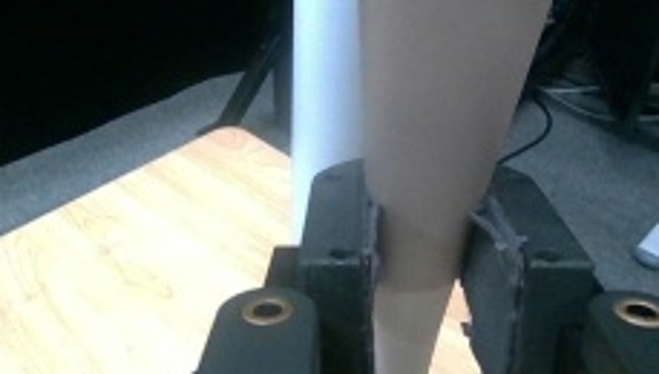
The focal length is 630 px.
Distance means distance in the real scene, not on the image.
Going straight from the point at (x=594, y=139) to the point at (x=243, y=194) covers 1431 millimetres.
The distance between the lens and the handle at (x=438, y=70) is 71 millimetres.
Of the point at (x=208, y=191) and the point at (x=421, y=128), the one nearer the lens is the point at (x=421, y=128).
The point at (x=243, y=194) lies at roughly 605 millimetres from the camera.
